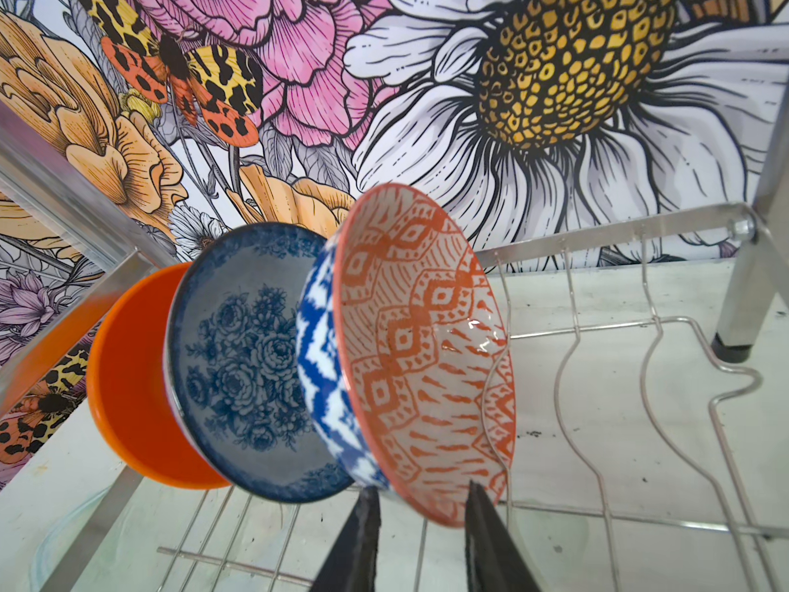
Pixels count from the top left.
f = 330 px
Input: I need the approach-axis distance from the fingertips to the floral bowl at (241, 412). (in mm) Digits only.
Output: 59
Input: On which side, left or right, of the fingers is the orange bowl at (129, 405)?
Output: left
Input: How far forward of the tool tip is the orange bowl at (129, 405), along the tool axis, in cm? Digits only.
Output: 5.0
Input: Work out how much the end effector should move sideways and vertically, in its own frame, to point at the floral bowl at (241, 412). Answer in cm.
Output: left 8.3 and down 2.1
